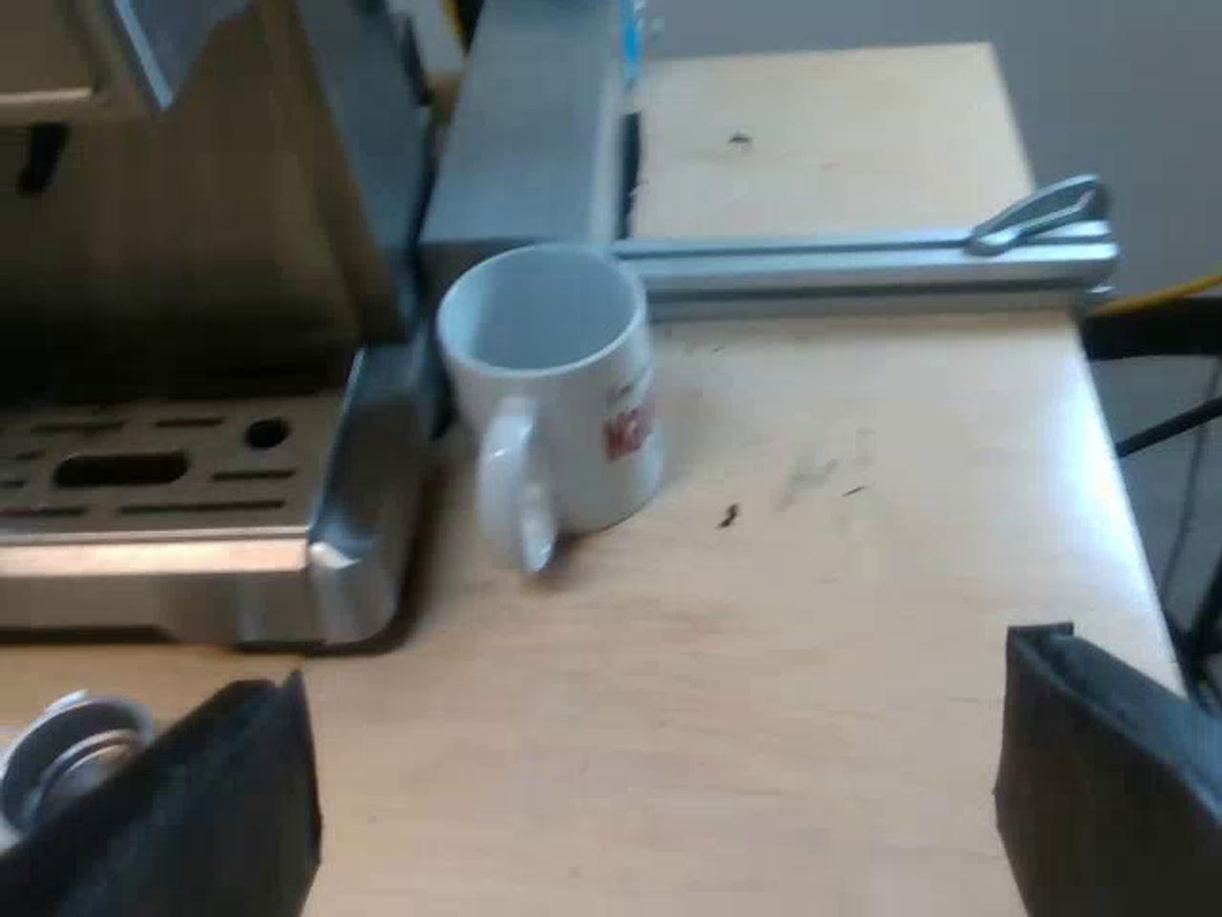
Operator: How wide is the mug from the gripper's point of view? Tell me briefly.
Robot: The mug is roughly 0.076 metres across.
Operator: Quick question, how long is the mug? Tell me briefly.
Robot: In real life, the mug is about 0.122 metres long.
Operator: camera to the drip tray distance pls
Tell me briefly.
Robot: The drip tray appears at a camera distance of 0.457 metres.
